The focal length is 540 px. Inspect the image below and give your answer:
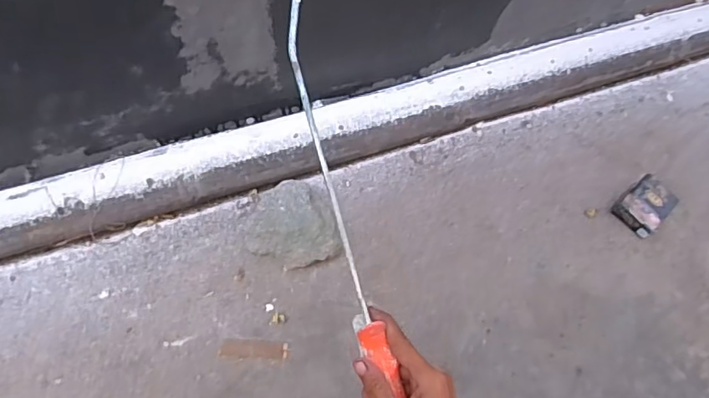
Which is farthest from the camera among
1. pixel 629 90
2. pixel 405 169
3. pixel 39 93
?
pixel 629 90

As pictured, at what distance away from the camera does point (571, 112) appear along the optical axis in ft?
3.04

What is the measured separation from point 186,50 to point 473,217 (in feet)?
1.52

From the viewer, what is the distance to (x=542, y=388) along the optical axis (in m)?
0.69

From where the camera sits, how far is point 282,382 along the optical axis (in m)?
0.68

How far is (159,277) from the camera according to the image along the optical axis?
2.422 feet

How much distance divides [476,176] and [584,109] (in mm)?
250

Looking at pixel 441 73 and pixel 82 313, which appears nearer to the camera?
pixel 82 313

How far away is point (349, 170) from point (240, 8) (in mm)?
300

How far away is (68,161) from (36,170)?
40mm

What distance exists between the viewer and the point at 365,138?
80.1 centimetres

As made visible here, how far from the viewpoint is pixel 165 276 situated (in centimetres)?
73.9

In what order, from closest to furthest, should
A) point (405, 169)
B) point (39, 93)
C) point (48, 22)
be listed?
1. point (48, 22)
2. point (39, 93)
3. point (405, 169)

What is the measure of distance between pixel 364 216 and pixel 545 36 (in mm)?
435

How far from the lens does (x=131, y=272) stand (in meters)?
0.74

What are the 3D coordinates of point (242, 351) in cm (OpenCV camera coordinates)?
(-14.3, 19.5, 69.3)

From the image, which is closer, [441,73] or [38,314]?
[38,314]

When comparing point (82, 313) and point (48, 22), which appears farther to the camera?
point (82, 313)

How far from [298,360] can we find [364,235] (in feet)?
0.65

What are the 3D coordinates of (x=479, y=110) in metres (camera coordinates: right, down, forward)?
(0.195, -0.138, 0.847)

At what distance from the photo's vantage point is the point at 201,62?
671 mm

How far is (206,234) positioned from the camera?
77.6 cm

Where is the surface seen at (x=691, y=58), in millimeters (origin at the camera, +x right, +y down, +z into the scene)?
(625, -261, 1004)
